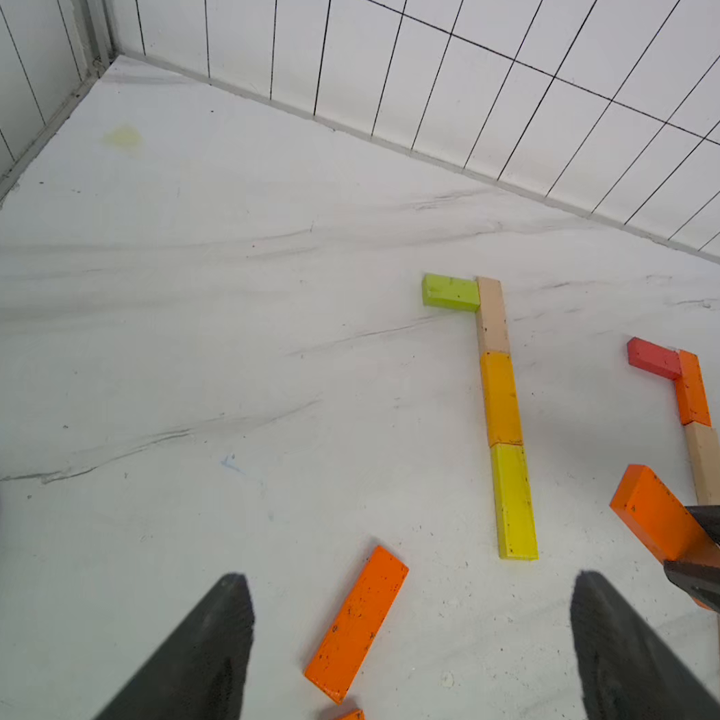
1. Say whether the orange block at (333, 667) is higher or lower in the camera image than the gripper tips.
lower
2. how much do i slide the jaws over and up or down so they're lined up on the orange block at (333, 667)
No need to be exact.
4 cm left, then 23 cm down
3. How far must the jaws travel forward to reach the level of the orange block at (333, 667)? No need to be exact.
11 cm
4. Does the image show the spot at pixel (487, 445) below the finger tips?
no
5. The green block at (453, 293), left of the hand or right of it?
right
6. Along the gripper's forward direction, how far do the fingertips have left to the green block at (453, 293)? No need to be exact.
38 cm
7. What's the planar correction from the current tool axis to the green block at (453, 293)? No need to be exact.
6 cm right, then 10 cm down
